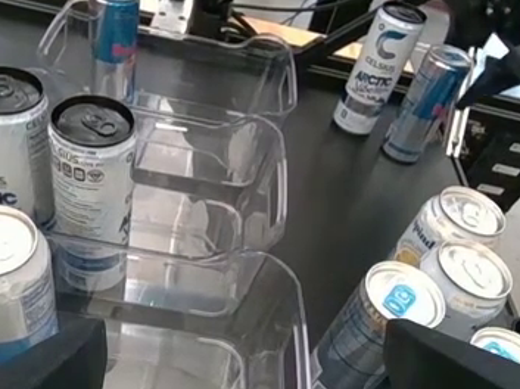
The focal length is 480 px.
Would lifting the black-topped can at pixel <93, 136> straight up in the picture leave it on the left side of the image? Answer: Yes.
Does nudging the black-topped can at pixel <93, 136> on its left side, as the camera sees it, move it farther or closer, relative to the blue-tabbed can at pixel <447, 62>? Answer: Closer.
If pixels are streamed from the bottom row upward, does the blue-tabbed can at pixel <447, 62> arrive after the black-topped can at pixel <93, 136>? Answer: Yes.
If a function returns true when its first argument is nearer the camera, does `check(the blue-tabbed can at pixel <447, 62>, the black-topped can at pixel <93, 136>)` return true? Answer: No.
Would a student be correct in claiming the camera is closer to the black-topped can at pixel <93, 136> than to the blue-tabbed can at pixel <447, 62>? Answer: Yes.
